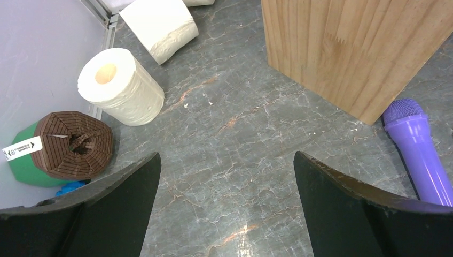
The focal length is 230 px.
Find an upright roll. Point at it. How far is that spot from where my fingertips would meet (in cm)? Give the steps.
Where the fingertips would meet: pixel (227, 158), depth ≈ 14.9 cm
Upright roll: pixel (120, 85), depth ≈ 34.8 cm
Ahead = object depth - fingertip depth = 34.8 - 14.9 = 19.9 cm
Right of the fingertips ≈ -16.4 cm
Down from the fingertips ≈ -8.4 cm
Straight-line distance = √(ahead² + right² + down²) = √(19.9² + (-16.4)² + (-8.4)²) = 27.1 cm
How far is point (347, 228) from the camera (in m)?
0.08
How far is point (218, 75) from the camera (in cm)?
44.1
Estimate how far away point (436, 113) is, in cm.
33.0
